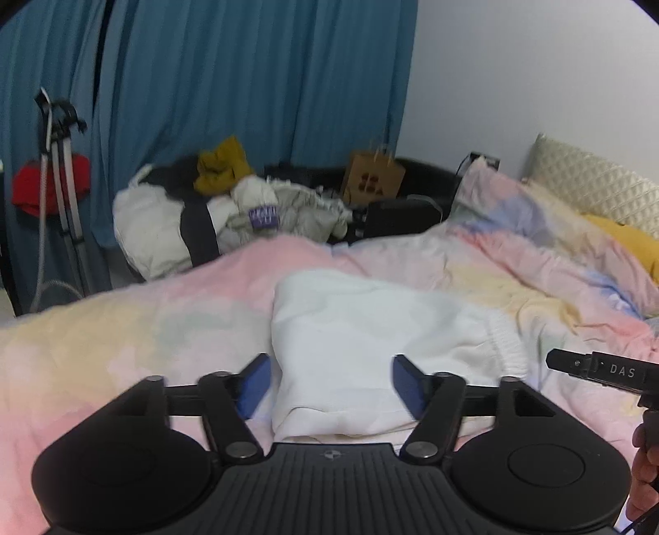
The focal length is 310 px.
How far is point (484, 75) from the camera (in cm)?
120.1
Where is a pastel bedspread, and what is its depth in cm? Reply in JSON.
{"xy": [123, 329], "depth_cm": 39.2}
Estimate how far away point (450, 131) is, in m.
1.52
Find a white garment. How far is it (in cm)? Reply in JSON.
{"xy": [370, 342], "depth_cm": 37.2}
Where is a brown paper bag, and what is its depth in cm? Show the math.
Location: (372, 177)
Endpoints: (345, 173), (400, 186)
Span in pixels = √((400 - 345)² + (186 - 173)²) = 57 px
Physical span ≈ 30.8 cm
Distance = focal length × physical span / span in pixels = 310 × 30.8 / 57 = 167.5 cm
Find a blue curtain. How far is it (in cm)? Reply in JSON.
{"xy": [226, 82], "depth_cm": 114.7}
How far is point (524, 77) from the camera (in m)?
1.02
